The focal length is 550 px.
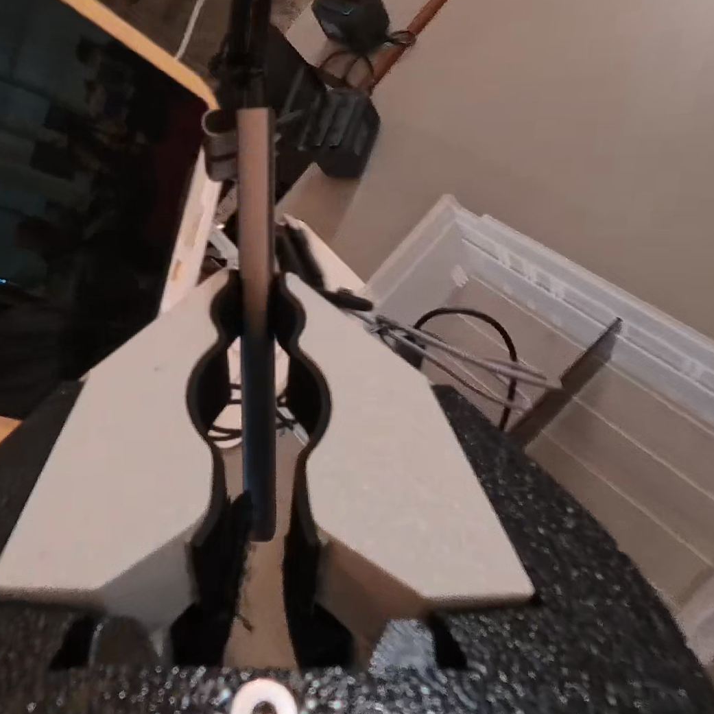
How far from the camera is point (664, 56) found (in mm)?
507

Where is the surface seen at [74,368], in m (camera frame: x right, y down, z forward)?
(-0.201, 0.008, 0.361)

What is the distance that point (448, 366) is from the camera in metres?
0.487

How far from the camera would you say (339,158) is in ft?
1.826

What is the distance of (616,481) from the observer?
1.437 feet

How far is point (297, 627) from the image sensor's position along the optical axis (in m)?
0.465

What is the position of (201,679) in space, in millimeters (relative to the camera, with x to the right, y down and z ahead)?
(-15, 31, 52)

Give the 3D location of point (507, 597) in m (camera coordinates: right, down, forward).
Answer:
(0.016, 0.027, 0.069)

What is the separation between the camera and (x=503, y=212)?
20.53 inches

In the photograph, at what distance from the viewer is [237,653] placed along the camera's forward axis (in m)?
0.499

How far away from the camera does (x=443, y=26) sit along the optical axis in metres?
0.599

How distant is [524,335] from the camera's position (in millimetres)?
486
